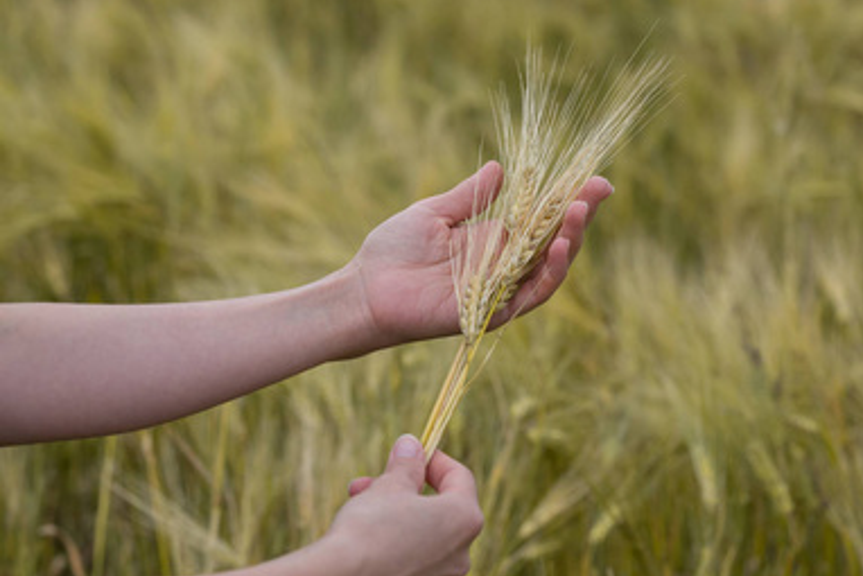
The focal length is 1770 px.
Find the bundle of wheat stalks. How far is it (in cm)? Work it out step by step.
Position in the image: (534, 195)
Edges: (421, 439), (629, 64)
Apparent size = √((629 − 421)² + (439 − 64)²) = 429 px
Actual size ≈ 26.0 cm
Distance from the camera = focal length × actual size / apparent size = 1770 × 26.0 / 429 = 107.3 cm
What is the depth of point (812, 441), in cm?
133.7
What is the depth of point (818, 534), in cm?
133.3
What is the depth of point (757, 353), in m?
1.363
